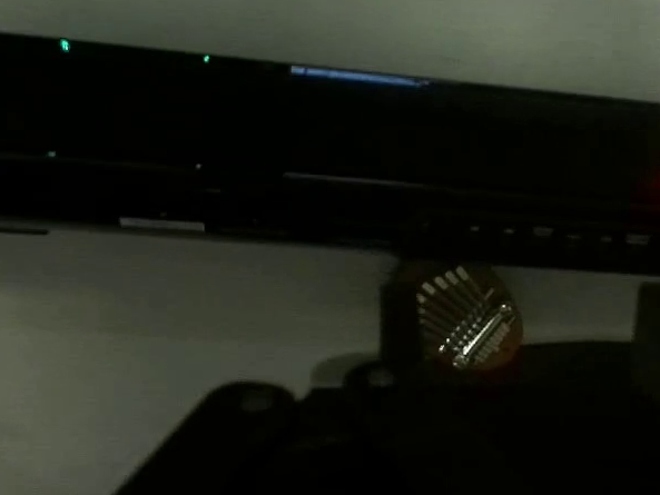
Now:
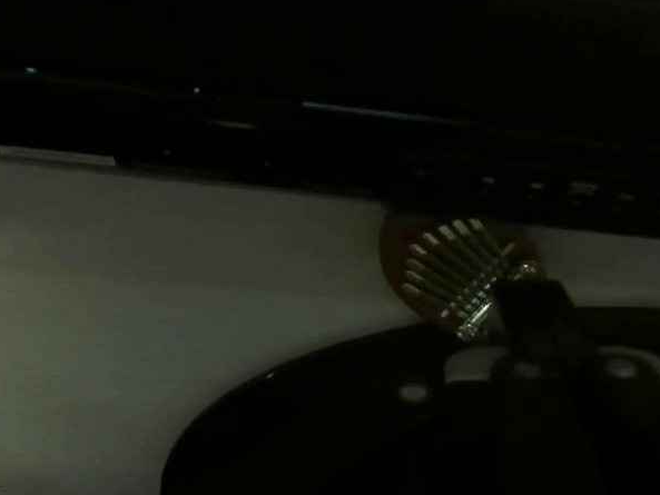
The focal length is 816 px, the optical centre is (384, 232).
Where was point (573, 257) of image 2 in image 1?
[536, 298]
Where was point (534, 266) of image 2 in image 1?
[510, 306]
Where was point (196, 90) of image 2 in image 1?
[266, 172]
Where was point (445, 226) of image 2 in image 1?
[439, 277]
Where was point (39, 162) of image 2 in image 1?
[146, 230]
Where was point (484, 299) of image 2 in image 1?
[472, 335]
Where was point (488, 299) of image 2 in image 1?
[475, 335]
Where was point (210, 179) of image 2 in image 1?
[271, 238]
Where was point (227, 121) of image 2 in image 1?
[287, 193]
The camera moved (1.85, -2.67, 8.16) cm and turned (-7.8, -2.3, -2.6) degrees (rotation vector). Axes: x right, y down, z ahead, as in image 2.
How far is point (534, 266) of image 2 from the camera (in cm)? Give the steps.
Same point in image 1: (510, 306)
Lens distortion: small
Corrected for the turn = (510, 306) rotated by (7.8, 2.3, 2.6) degrees = (542, 201)
Parallax in y = 201 - 266 = -65 px
Pixels from centre = 201 - 232 = -31 px
Depth = (focal length * move down - pixels from centre * move ahead) / parallax = (816 * (-2.67) - (-31) * 8.16) / (-65) = (-2178.72 - (-252.96)) / (-65) = -1925.76 / (-65) = 29.6 cm
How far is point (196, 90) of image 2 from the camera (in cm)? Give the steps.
Same point in image 1: (266, 172)
Lens distortion: small
Corrected for the turn = (266, 172) rotated by (7.8, 2.3, 2.6) degrees = (303, 54)
Parallax in x = 303 - 196 = 107 px
Pixels from centre = 303 - 384 = -81 px
Depth = (focal length * move right - pixels from centre * move ahead) / parallax = (816 * 1.85 - (-81) * 8.16) / 107 = (1509.6 - (-660.96)) / 107 = 2170.56 / 107 = 20.3 cm
